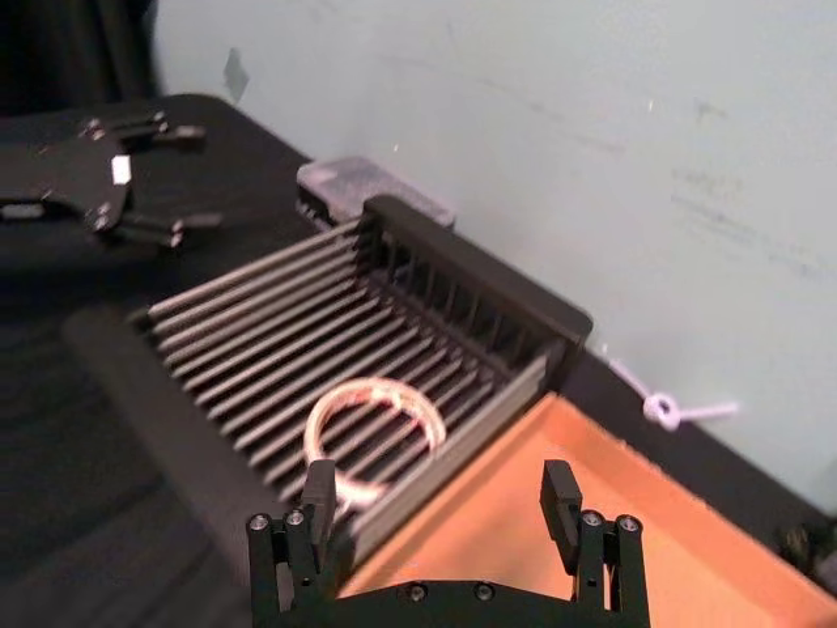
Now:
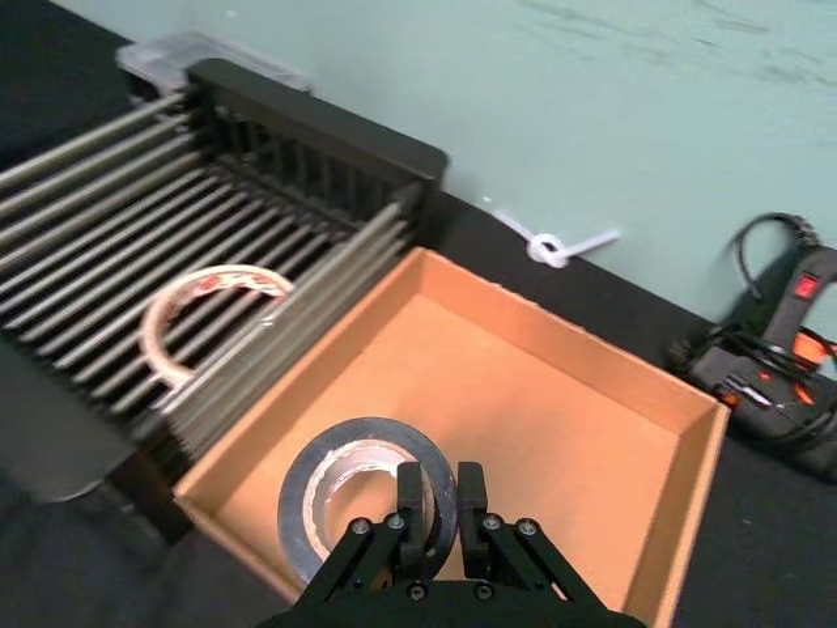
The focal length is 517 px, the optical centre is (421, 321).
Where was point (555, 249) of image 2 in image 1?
[669, 410]
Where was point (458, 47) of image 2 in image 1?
[606, 220]
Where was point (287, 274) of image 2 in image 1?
[426, 392]
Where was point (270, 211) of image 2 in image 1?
[411, 330]
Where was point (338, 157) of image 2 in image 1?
[489, 301]
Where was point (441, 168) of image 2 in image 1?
[587, 331]
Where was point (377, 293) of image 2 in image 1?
[514, 434]
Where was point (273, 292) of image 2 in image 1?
[414, 408]
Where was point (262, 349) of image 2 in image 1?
[423, 479]
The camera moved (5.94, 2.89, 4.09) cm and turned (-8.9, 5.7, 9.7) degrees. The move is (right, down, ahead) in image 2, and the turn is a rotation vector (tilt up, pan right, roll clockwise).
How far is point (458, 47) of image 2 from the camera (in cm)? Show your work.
Same point in image 1: (606, 220)
Lens distortion: small
Corrected for the turn = (606, 220) rotated by (8.9, -5.7, -9.7) degrees = (531, 111)
Shift in x = 531 − 458 = 73 px
Pixels from centre = 531 − 421 = 110 px
Depth = (focal length × move right − pixels from centre × move ahead) / shift = (517 × 5.94 − 110 × 4.09) / 73 = (3070.98 − 449.9) / 73 = 2621.08 / 73 = 35.9 cm
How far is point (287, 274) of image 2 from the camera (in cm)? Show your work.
Same point in image 1: (426, 392)
Lens distortion: small
Corrected for the turn = (426, 392) rotated by (8.9, -5.7, -9.7) degrees = (380, 314)
Shift in x = 380 − 287 = 93 px
Pixels from centre = 380 − 421 = -41 px
Depth = (focal length × move right − pixels from centre × move ahead) / shift = (517 × 5.94 − (-41) × 4.09) / 93 = (3070.98 − (-167.69)) / 93 = 3238.67 / 93 = 34.8 cm
